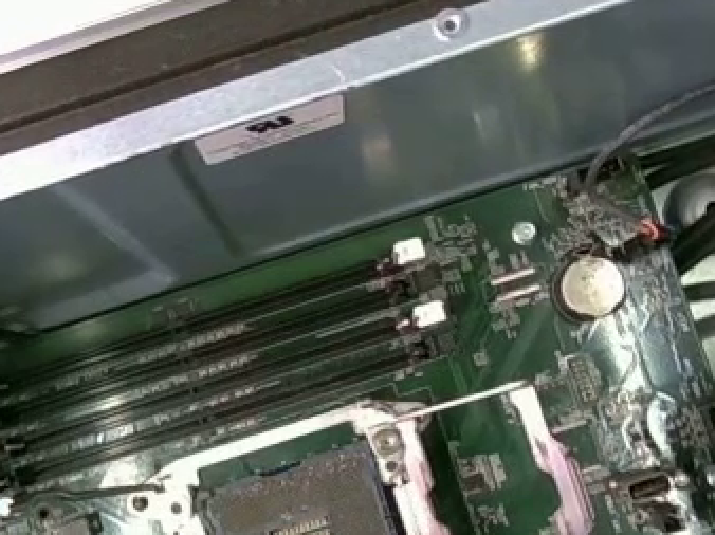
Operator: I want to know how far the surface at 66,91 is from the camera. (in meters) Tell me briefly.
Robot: Depth: 0.130 meters.
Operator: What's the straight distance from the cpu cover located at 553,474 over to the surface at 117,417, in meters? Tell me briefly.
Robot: Roughly 0.143 meters.
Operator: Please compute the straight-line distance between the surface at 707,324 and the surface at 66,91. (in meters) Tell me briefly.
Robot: approx 0.235 meters
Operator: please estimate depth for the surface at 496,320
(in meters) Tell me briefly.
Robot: 0.276 meters from the camera.
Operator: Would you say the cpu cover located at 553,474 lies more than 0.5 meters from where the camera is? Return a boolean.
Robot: False
